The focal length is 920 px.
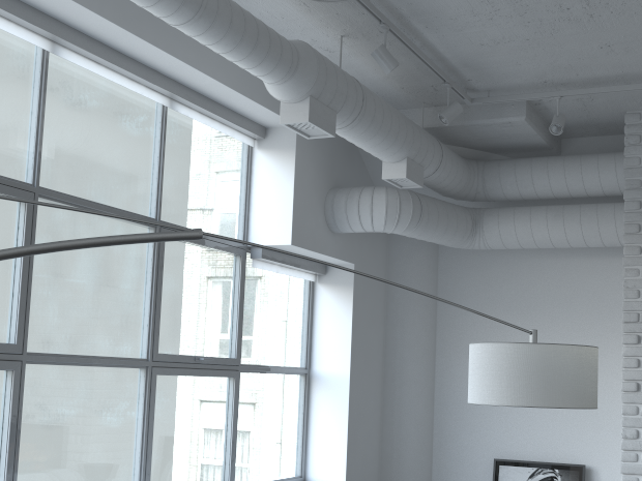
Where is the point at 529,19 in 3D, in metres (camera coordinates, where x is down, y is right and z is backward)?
(-1.15, 1.08, -4.76)

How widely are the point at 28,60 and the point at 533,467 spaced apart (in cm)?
1738

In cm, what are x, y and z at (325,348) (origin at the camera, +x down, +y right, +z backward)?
(78, 4, -663)

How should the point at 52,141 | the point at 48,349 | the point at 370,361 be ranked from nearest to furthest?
the point at 370,361
the point at 48,349
the point at 52,141

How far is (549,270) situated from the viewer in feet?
22.5

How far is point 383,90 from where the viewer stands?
607 cm

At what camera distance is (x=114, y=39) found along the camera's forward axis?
4604mm

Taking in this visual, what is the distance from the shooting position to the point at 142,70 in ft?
16.2

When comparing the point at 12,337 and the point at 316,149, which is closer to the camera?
the point at 316,149

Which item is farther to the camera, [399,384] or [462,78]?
[399,384]

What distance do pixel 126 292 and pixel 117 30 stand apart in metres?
19.7

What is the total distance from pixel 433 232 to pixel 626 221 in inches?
51.7

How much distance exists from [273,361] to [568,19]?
34957mm

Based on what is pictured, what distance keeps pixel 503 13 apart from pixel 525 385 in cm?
251

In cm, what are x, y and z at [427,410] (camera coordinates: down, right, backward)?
(132, 82, -704)

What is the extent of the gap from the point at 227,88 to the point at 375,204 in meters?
1.36

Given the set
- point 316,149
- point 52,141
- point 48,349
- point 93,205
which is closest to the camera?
point 93,205

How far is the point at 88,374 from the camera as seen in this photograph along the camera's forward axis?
73.8 feet

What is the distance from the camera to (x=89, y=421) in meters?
22.6

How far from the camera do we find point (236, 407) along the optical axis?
5.78 metres

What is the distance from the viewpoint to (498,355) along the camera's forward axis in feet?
9.45

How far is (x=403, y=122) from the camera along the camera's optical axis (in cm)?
554

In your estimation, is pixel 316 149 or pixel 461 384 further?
pixel 461 384
